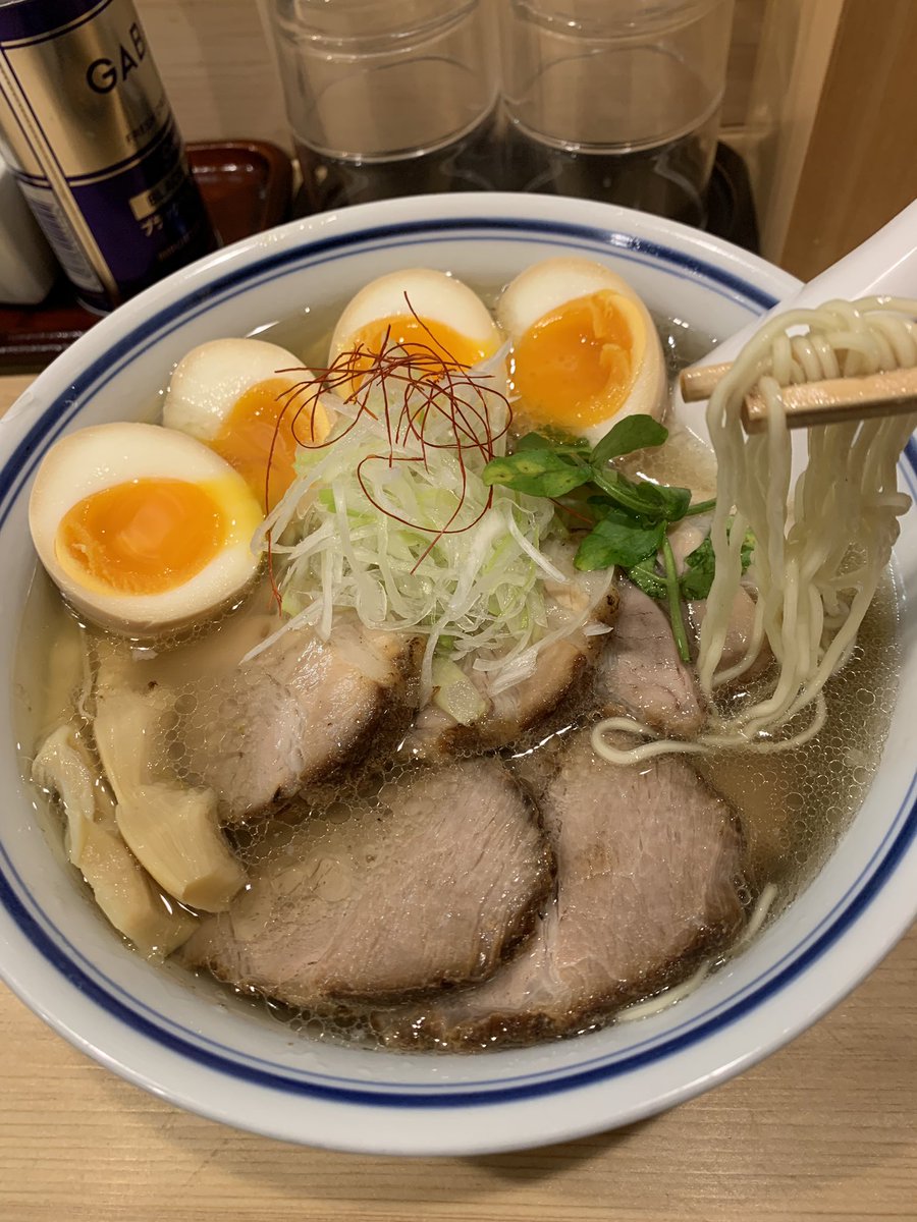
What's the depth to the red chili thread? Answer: 26.8cm
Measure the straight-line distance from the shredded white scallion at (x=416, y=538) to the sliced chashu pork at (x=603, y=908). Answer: 9.1cm
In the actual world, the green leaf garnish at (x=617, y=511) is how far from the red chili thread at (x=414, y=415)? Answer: 5.4cm
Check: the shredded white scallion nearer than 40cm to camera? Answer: yes
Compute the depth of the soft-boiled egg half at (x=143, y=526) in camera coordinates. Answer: 26.9cm
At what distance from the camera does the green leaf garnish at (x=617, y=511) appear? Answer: 26.2cm
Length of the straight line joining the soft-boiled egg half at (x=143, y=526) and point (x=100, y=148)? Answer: 10.3cm
